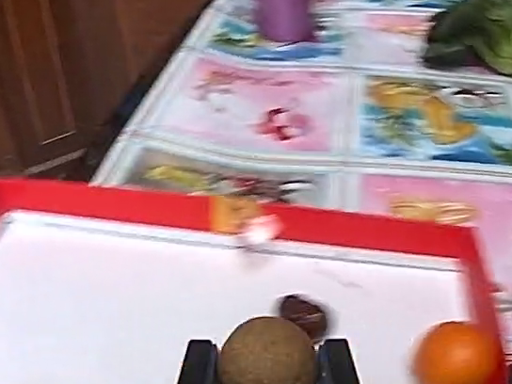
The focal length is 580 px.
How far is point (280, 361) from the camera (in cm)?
10.9
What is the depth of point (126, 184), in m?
0.347
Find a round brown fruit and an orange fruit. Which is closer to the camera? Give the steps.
Round brown fruit: at (266, 364), depth ≈ 10.8 cm
Orange fruit: at (455, 364), depth ≈ 21.4 cm
Comparison: 10.8 < 21.4
Answer: round brown fruit
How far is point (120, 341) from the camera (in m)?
0.251
